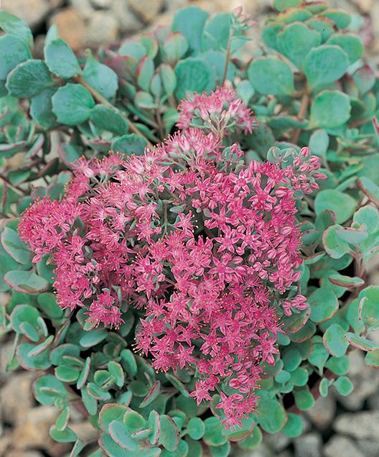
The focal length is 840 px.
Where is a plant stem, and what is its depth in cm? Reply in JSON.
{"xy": [112, 107], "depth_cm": 38.5}
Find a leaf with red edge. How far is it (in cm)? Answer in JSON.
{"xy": [26, 282], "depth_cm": 34.9}
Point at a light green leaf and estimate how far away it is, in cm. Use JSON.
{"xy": [270, 76], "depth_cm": 39.4}
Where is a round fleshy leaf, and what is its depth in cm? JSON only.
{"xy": [297, 42], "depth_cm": 39.2}
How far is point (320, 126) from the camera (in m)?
0.391
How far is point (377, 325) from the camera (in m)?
0.336
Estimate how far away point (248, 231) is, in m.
0.310
